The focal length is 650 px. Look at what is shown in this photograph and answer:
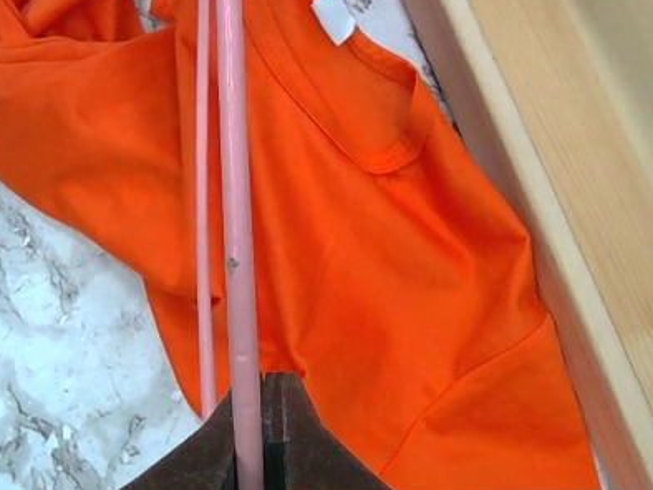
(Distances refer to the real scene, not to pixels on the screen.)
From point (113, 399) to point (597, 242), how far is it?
0.303 metres

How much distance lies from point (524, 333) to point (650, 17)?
0.230 m

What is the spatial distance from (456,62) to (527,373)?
0.181 meters

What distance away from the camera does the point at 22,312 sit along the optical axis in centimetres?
38.2

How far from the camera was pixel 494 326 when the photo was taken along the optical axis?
36.2 centimetres

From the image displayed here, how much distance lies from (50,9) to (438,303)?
28.3 centimetres

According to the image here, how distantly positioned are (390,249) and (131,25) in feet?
0.701

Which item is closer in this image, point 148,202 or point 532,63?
point 148,202

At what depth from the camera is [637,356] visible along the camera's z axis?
0.384 metres

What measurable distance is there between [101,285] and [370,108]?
0.189 meters

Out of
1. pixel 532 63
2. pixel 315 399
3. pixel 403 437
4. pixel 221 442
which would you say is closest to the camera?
pixel 221 442

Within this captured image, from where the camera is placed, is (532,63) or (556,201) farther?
(532,63)

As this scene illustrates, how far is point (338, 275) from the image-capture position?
34.7 cm

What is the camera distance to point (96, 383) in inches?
14.72

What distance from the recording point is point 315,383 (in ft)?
1.060

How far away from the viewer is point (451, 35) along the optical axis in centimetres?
38.4

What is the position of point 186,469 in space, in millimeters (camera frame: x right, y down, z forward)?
(-19, 30, 85)

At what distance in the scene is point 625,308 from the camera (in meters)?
0.391

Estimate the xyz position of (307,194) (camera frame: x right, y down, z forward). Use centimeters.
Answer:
(-1.0, -2.6, 34.3)

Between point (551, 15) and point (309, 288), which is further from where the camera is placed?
point (551, 15)

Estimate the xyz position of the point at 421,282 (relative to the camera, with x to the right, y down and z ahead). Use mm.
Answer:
(53, 21, 366)

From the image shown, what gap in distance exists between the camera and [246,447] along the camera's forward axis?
0.094 metres

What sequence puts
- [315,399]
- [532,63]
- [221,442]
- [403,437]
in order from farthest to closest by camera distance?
[532,63] → [403,437] → [315,399] → [221,442]
